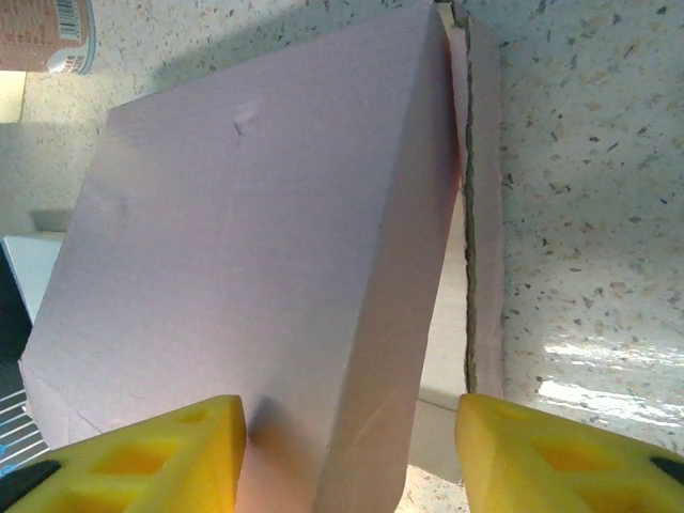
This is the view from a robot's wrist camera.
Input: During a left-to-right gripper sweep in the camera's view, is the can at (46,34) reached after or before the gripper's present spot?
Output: before
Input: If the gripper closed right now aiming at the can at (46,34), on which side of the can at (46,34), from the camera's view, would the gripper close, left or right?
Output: right
